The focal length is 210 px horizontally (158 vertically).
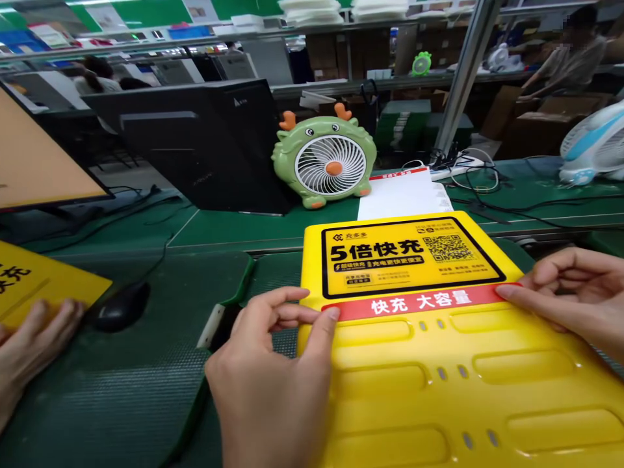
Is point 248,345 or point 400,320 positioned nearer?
point 248,345

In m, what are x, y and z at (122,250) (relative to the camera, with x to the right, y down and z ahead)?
(-0.439, 0.052, 0.584)

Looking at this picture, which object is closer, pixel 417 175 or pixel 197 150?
pixel 197 150

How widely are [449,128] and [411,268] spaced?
0.685 m

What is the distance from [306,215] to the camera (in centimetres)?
59.9

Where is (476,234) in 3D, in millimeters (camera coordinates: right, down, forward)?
(202, 0, 226)

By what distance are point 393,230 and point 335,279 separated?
0.114 metres

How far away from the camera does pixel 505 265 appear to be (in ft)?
0.613

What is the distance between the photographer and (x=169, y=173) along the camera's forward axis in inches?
23.13

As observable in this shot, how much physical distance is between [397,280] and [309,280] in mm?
94

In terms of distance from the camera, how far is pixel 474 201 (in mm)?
497

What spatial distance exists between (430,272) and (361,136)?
454 millimetres

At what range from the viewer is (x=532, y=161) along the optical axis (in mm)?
655

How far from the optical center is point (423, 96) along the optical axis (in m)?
1.816

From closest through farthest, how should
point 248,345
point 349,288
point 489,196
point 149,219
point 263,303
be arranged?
1. point 248,345
2. point 263,303
3. point 349,288
4. point 489,196
5. point 149,219

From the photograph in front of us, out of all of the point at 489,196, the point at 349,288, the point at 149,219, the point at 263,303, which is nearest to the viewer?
the point at 263,303

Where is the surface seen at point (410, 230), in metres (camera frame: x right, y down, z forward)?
(0.127, -0.006, 0.252)

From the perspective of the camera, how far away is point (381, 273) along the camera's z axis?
0.214m

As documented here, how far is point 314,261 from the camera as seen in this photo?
248 millimetres

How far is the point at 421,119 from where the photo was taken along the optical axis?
5.351ft

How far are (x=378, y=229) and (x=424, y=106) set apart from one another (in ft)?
7.165

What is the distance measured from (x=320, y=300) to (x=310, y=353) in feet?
0.218

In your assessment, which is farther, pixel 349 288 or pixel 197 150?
pixel 197 150
